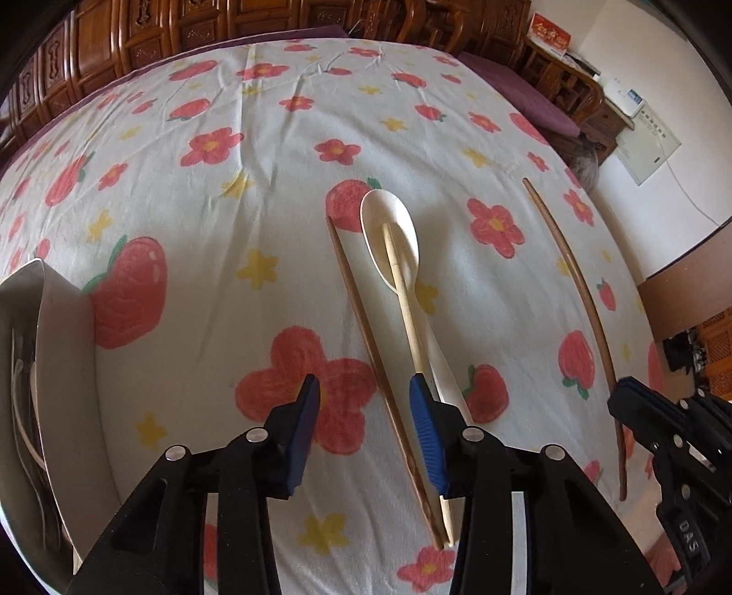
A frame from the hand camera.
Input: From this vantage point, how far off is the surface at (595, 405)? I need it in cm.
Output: 15.9 cm
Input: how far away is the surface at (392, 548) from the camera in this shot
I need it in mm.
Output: 109 mm
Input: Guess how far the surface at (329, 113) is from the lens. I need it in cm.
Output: 21.6 cm
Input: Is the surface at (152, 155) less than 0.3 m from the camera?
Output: Yes
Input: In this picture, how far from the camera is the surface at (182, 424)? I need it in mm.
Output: 114 mm
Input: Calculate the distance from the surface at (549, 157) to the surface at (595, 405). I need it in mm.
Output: 310 mm
